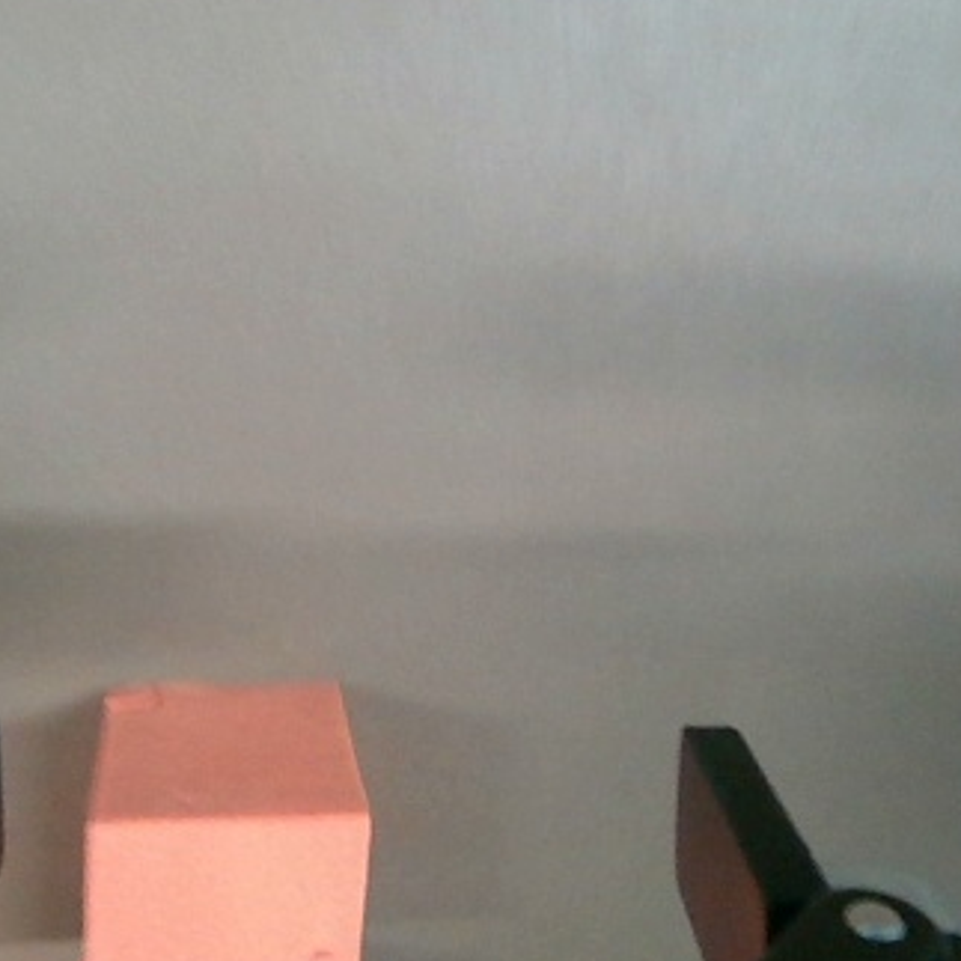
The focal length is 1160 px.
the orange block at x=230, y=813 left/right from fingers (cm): 2.9 to the left
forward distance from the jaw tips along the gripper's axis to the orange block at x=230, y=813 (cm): 7.5
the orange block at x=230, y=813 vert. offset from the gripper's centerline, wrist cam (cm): 4.3 down
